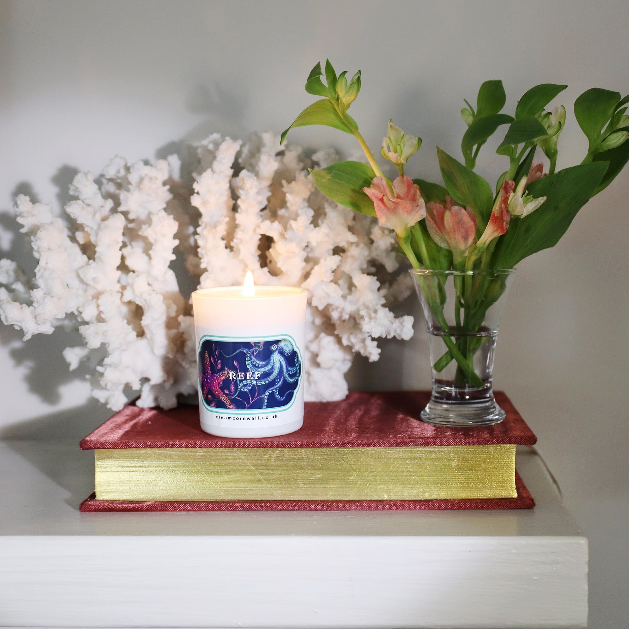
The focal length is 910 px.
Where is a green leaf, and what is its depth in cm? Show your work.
Location: (548, 212)
Edges: (495, 268), (596, 163)
Size in the image = √((596 − 495)² + (268 − 163)²) = 146 px
Actual size ≈ 9.7 cm
Distance from the camera = focal length × actual size / size in the image = 910 × 9.7 / 146 = 60.5 cm
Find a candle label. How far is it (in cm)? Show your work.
Location: (249, 373)
Edges: (198, 373), (302, 371)
Size in the image = √((302 − 198)² + (373 − 371)²) = 104 px
Actual size ≈ 6.8 cm
Distance from the camera = focal length × actual size / size in the image = 910 × 6.8 / 104 = 59.5 cm
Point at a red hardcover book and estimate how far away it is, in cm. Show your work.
Location: (316, 432)
Edges: (83, 448), (533, 441)
Size in the image = √((533 − 83)² + (448 − 441)²) = 450 px
Actual size ≈ 29.9 cm
Distance from the camera = focal length × actual size / size in the image = 910 × 29.9 / 450 = 60.5 cm
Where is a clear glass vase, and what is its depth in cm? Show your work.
Location: (462, 342)
Edges: (462, 270), (462, 425)
Size in the image = 425 − 270 = 155 px
Actual size ≈ 10.7 cm
Distance from the camera = focal length × actual size / size in the image = 910 × 10.7 / 155 = 62.8 cm
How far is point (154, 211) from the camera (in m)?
0.671
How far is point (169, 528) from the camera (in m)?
0.571
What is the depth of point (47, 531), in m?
0.572
